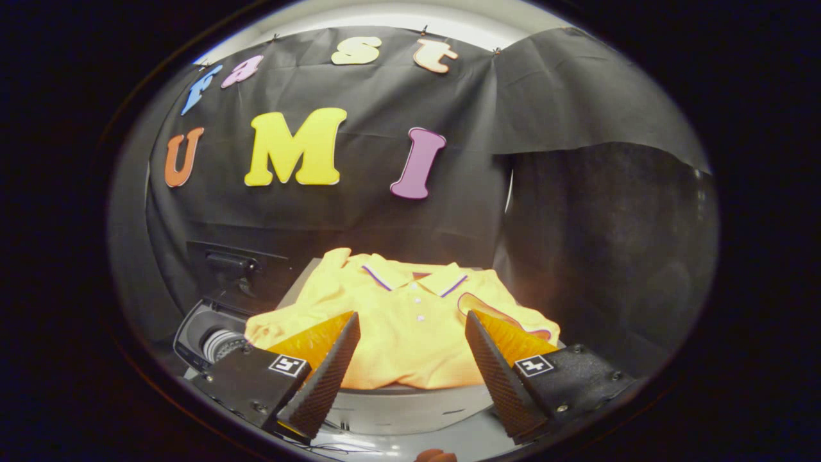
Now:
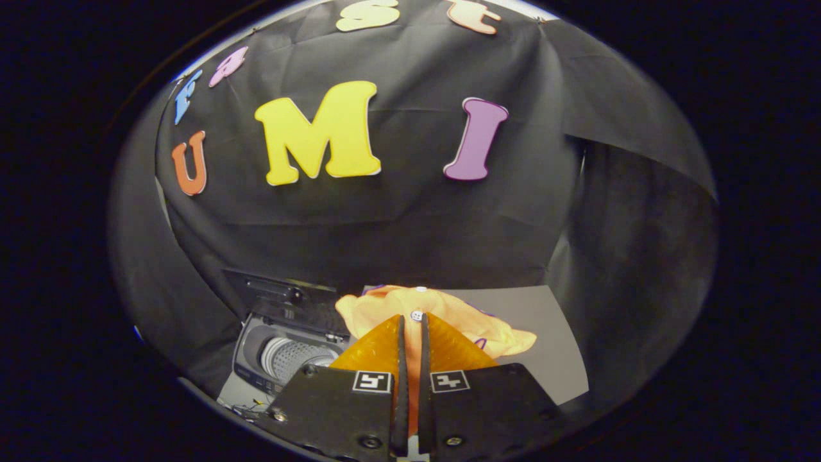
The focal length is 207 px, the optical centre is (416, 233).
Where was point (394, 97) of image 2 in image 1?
[358, 124]
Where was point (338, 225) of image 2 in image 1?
[296, 231]
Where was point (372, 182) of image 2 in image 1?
[330, 192]
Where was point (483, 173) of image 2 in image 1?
[424, 193]
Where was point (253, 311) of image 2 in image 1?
[204, 297]
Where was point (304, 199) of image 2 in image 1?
[272, 202]
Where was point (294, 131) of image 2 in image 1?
[278, 141]
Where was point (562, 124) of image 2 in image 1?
[491, 146]
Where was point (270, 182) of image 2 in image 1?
[247, 182]
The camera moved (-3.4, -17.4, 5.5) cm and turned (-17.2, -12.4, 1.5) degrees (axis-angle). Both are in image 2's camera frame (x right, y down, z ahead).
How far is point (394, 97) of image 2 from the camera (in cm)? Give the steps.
In image 1: (358, 124)
Lens distortion: too large to triangulate
Depth ≈ 39.7 cm
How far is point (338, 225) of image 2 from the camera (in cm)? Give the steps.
In image 1: (296, 231)
Lens distortion: too large to triangulate
Depth ≈ 63.8 cm
